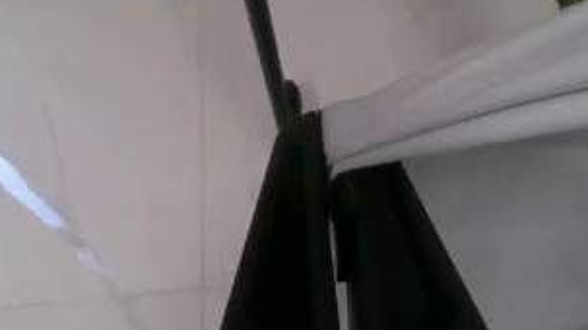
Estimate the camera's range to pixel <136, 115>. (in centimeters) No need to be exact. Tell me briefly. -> Somewhere near 121 cm.
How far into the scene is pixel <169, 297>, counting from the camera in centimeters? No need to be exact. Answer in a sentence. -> The camera is 105 cm from pixel <169, 297>.
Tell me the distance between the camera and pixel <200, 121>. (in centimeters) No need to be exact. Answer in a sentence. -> I'd estimate 120 cm.
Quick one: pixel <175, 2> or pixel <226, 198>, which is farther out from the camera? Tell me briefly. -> Pixel <175, 2>, by depth.
